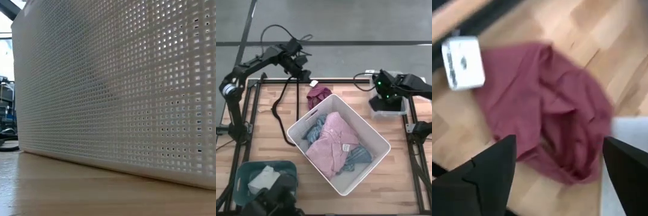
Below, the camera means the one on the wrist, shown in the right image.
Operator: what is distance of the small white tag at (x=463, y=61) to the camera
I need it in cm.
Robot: 18.6 centimeters.
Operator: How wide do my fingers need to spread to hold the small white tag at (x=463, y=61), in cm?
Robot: 3.5 centimeters.
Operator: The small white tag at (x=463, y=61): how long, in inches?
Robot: 2.1 inches.
